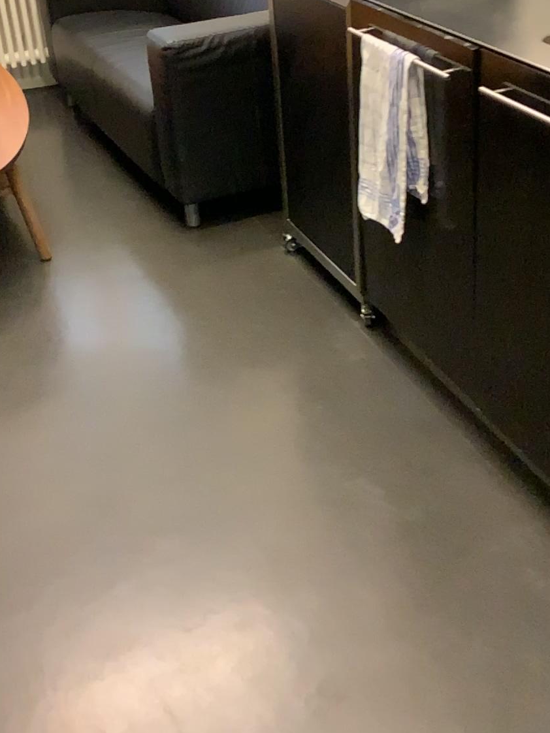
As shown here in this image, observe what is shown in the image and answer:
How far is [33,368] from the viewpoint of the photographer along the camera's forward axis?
2716 mm

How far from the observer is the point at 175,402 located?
254cm

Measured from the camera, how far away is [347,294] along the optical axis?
2943 millimetres

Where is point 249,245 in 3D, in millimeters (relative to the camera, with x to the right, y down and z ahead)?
(-83, -384, 3297)

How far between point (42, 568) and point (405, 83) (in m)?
1.22

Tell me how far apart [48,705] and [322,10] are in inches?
66.4

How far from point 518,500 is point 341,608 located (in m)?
0.46

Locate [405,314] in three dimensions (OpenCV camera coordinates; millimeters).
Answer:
(313, -126, 2506)

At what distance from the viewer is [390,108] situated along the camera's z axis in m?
2.23

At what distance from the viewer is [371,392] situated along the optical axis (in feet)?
8.31

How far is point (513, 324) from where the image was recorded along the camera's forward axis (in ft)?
6.69

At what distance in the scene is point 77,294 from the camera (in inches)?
120

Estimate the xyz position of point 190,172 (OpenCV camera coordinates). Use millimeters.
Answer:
(-270, -617, 3275)

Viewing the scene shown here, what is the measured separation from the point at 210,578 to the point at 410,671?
16.7 inches

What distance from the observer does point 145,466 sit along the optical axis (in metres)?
2.34

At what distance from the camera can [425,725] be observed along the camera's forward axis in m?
1.72
